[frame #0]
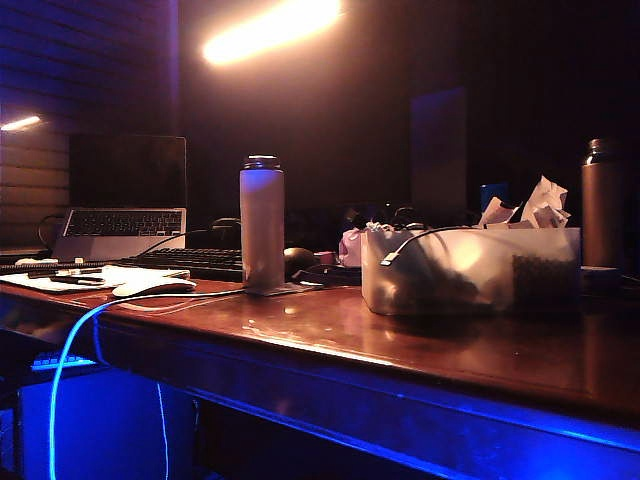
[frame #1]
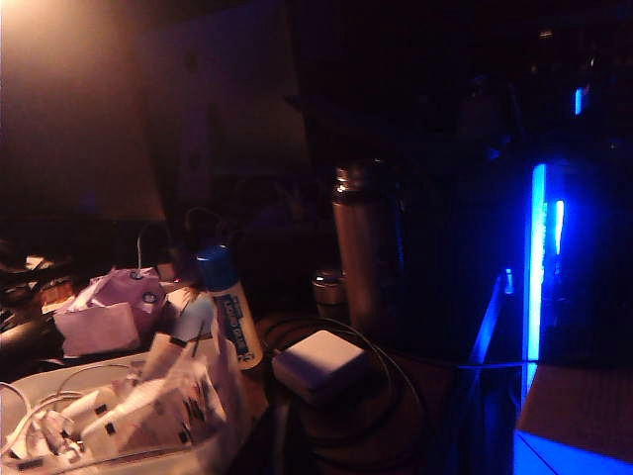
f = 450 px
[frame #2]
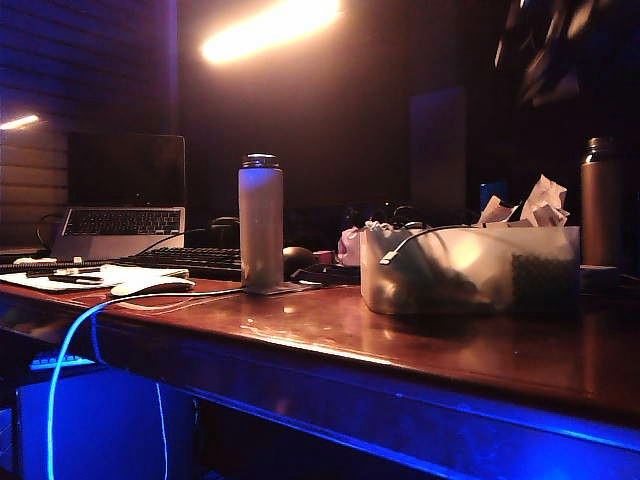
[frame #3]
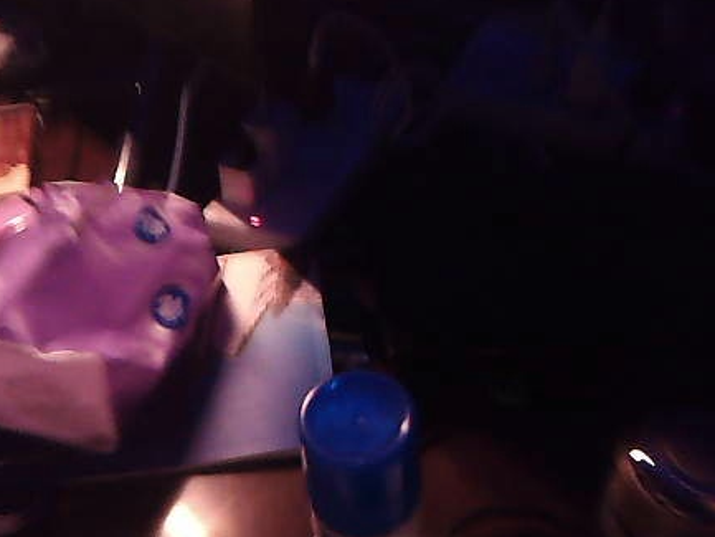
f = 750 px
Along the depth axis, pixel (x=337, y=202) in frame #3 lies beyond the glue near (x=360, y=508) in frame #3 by 12.4 inches.
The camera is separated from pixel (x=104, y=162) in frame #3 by 24.1 inches.
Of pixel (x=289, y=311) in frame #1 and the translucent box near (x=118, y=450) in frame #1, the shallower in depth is the translucent box near (x=118, y=450) in frame #1.
